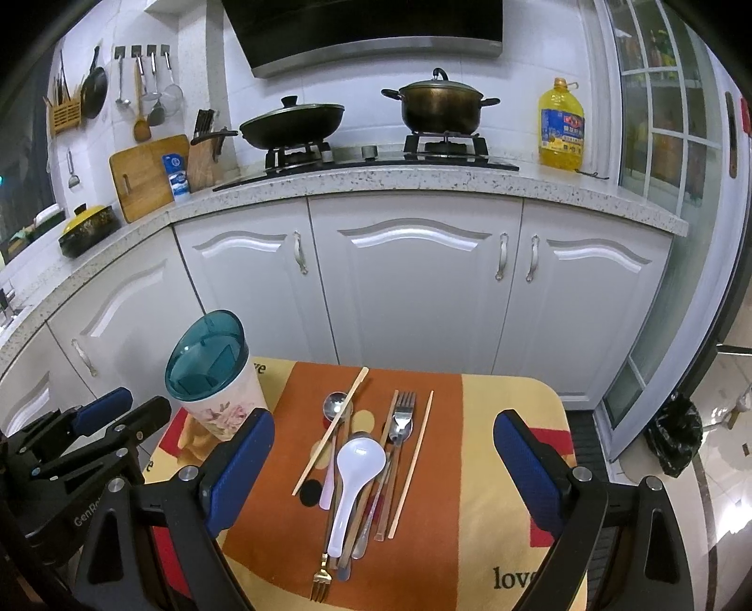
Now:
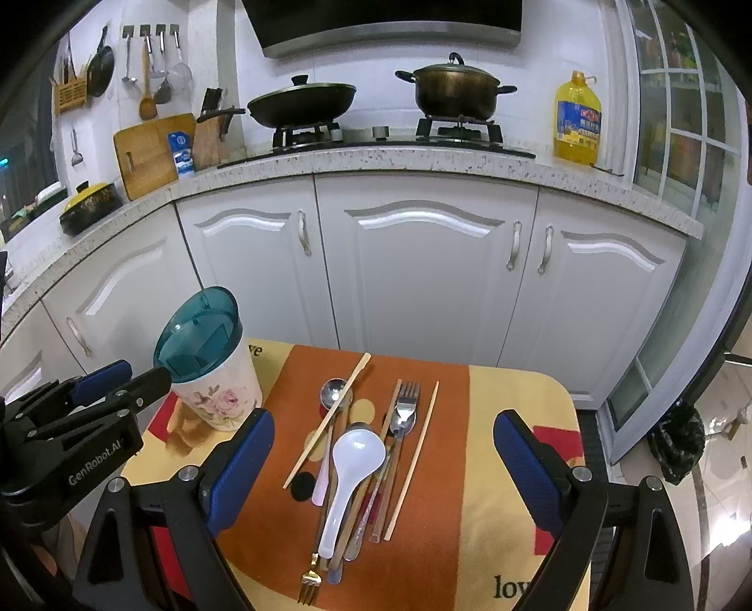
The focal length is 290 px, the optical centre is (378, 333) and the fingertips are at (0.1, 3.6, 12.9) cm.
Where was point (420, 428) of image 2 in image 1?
[417, 434]
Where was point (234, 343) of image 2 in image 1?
[241, 362]
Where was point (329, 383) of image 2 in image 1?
[331, 396]
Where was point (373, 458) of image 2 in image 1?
[375, 463]
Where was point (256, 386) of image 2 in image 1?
[262, 401]
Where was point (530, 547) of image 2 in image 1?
[527, 538]
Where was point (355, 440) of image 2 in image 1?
[357, 447]
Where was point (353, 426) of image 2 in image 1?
[355, 435]
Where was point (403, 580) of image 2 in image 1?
[407, 573]
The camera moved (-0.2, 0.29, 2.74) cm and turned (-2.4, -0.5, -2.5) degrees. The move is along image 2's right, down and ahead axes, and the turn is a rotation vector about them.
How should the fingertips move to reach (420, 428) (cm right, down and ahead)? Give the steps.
Same point in image 1: (417, 434)
Lens distortion: small
Corrected for the turn = (417, 434) rotated by (2.4, 0.5, 2.5) degrees = (415, 422)
Shift in y = 422 - 428 = -6 px, too small to triangulate
Depth by eye ≈ 32.3 cm
Right of the camera ≈ 4.9 cm
Down from the camera ≈ 11.0 cm
Offset = (right, down, depth) - fingertips = (4.9, 11.0, 32.3) - (0.1, 3.6, 12.9) = (4.8, 7.4, 19.4) cm
If I closed now, would that point be between the fingertips? no
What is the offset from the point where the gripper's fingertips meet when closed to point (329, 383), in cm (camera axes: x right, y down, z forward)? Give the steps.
Same point in image 1: (331, 396)
Lens distortion: small
Corrected for the turn = (331, 396) rotated by (2.4, 0.5, 2.5) degrees = (332, 381)
Shift in x = 332 - 329 = 3 px, too small to triangulate
Depth by eye ≈ 35.6 cm
Right of the camera = (x - centre x) * depth / focal length = (329 - 378) * 35.6 / 290 = -6.0 cm
Down from the camera = (y - centre y) * depth / focal length = (383 - 333) * 35.6 / 290 = 6.1 cm
Offset = (right, down, depth) - fingertips = (-6.0, 6.1, 35.6) - (0.1, 3.6, 12.9) = (-6.1, 2.5, 22.7) cm
If I closed now, would that point be between the fingertips? no
